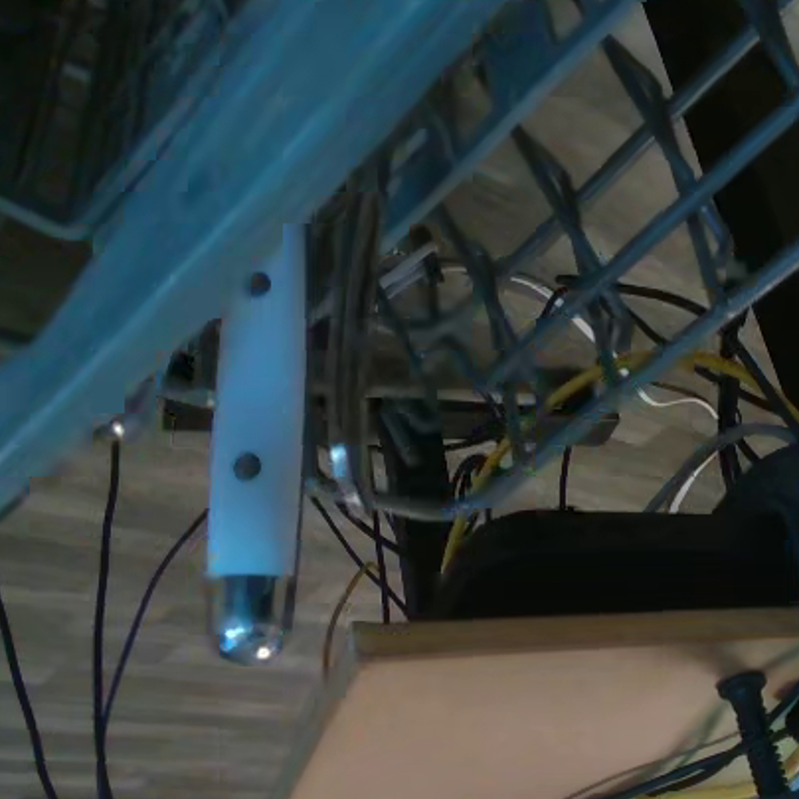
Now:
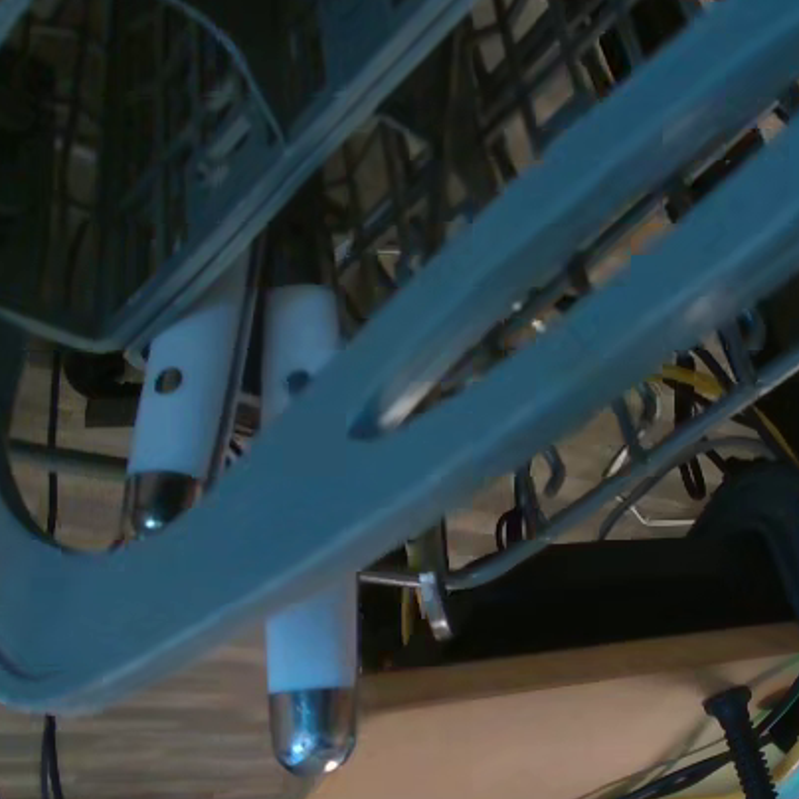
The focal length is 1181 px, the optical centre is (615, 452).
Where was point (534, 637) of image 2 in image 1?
[541, 605]
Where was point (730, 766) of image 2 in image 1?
[743, 753]
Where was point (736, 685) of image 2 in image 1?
[750, 668]
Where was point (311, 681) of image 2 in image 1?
[249, 566]
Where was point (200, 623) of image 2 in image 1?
[62, 403]
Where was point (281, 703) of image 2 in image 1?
[216, 587]
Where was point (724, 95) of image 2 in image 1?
out of view
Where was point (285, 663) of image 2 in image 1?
[225, 547]
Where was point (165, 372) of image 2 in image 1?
moved
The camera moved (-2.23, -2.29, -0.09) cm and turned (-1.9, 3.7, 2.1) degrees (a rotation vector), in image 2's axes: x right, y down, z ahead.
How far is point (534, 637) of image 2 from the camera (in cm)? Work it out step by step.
In image 1: (541, 605)
Lens distortion: small
Corrected for the turn = (541, 605) rotated by (1.9, -3.7, -2.1) degrees = (469, 570)
Parallax in y = 570 − 637 = -67 px
Pixels from centre = 570 − 452 = 118 px
Depth = (focal length × move down − pixels from centre × move ahead) ÷ parallax = (1181 × (-2.29) − 118 × (-0.09)) ÷ (-67) = (-2704.49 − (-10.62)) ÷ (-67) = -2693.87 ÷ (-67) = 40.2 cm
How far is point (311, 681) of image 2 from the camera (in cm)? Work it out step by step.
In image 1: (249, 566)
Lens distortion: small
Corrected for the turn = (249, 566) rotated by (1.9, -3.7, -2.1) degrees = (169, 544)
Parallax in x = 169 − 311 = -142 px
Pixels from centre = 169 − 615 = -446 px
Depth = (focal length × move right − pixels from centre × move ahead) ÷ parallax = (1181 × (-2.23) − (-446) × (-0.09)) ÷ (-142) = (-2633.63 − 40.14) ÷ (-142) = -2673.77 ÷ (-142) = 18.8 cm
